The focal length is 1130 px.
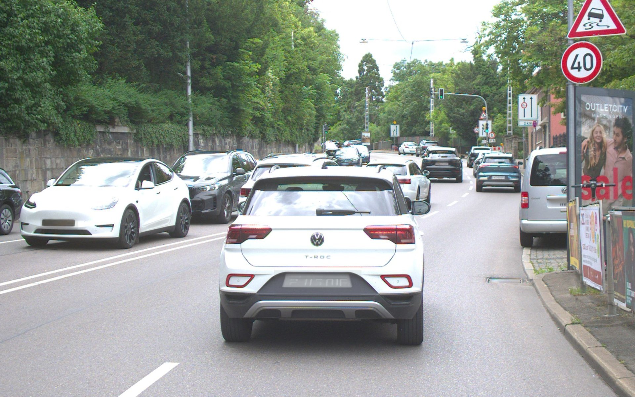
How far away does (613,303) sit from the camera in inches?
494

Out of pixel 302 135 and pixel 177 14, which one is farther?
pixel 302 135

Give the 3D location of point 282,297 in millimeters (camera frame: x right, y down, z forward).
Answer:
(-255, 788, 8764)

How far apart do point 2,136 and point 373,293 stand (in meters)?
22.8

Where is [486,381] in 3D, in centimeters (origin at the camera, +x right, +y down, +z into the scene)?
(127, 138, 840)

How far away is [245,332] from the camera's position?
9.27 meters

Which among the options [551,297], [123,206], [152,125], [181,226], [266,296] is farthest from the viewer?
[152,125]

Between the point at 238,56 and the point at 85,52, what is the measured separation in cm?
2050

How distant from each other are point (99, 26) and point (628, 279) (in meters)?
25.5

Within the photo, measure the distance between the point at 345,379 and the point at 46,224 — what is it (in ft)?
40.0

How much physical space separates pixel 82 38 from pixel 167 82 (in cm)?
927

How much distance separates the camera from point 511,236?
23.7 metres

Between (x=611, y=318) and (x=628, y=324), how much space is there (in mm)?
718

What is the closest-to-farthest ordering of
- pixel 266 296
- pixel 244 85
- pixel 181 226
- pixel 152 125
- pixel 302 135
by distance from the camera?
pixel 266 296 → pixel 181 226 → pixel 152 125 → pixel 244 85 → pixel 302 135

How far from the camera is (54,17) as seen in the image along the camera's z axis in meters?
30.5

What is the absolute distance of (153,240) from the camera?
21.7 metres

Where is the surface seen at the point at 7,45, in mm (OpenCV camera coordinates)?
(-7788, -3728, 28615)

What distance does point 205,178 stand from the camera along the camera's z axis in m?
27.2

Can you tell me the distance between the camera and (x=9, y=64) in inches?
1119

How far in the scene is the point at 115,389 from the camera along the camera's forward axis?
25.9 feet

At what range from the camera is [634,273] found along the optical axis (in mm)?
9857

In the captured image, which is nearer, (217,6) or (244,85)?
(217,6)

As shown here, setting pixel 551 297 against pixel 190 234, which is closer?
pixel 551 297
